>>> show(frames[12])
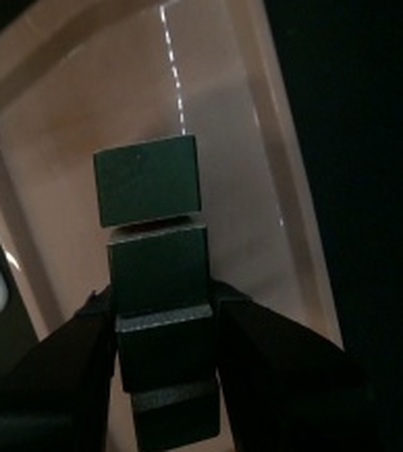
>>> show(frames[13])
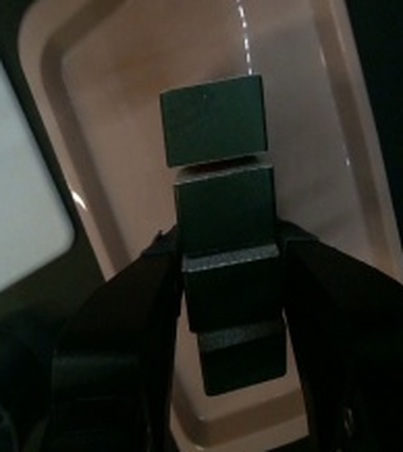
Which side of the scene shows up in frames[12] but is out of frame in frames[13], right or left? right
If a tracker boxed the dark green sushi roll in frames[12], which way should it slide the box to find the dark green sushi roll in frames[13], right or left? right
